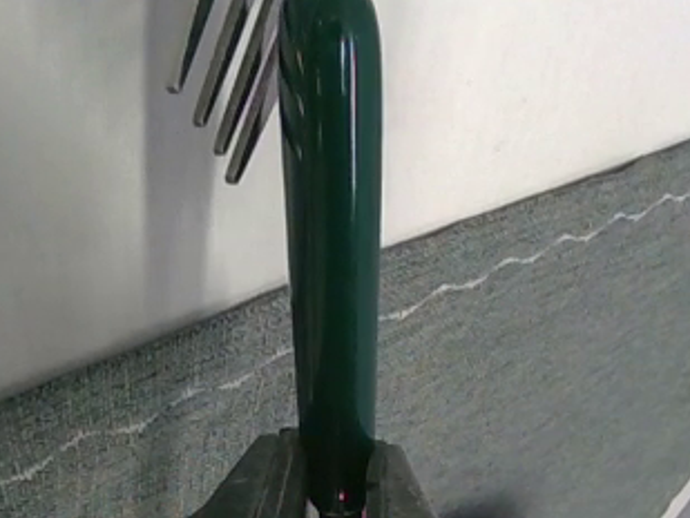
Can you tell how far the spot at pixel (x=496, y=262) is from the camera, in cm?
22.0 cm

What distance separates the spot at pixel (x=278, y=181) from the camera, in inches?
6.1 in

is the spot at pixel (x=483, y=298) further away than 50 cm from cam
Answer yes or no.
no

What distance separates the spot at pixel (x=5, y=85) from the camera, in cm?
11.3 cm

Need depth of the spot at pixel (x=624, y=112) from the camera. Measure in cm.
21.6 cm

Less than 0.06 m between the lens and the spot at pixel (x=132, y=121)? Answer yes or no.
no

